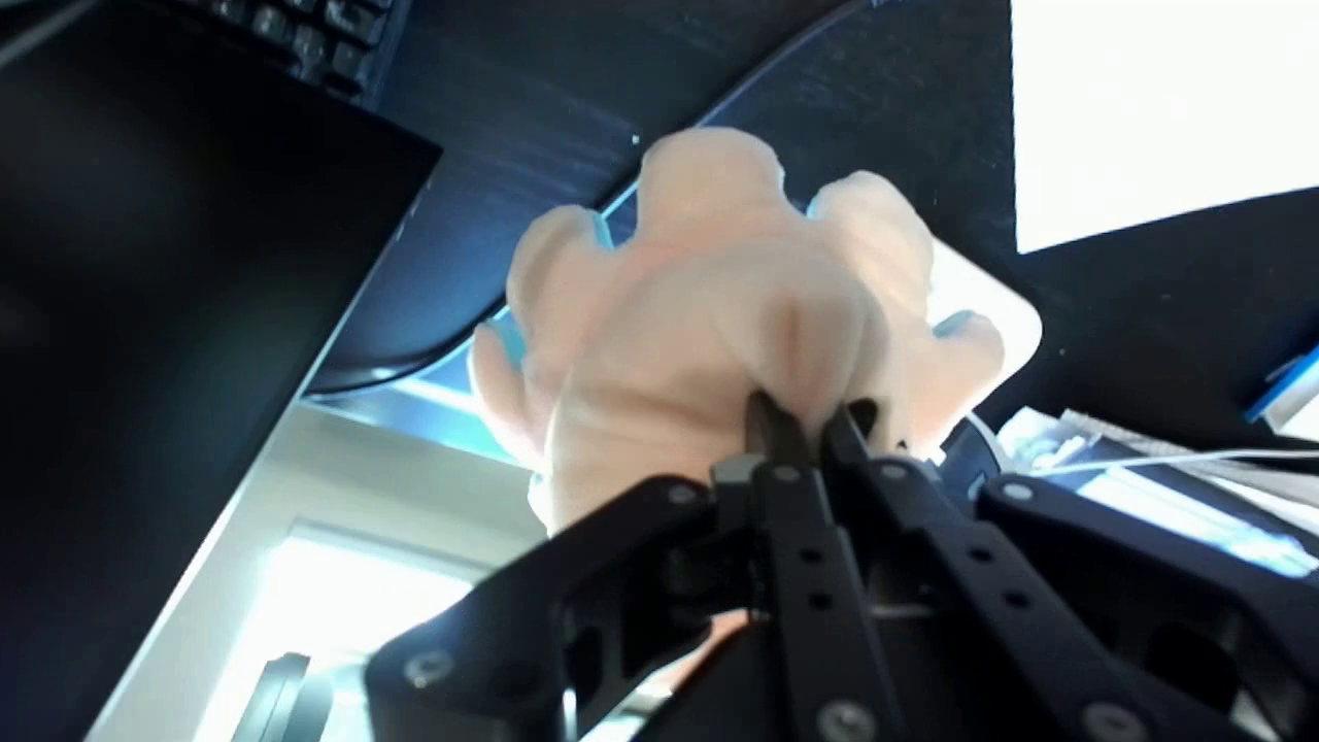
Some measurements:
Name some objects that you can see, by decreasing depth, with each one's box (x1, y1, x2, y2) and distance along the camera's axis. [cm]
1. black cable: [304, 0, 883, 401], 45.9 cm
2. white paper sheet: [1012, 0, 1319, 252], 43.7 cm
3. black monitor: [0, 0, 439, 740], 25.7 cm

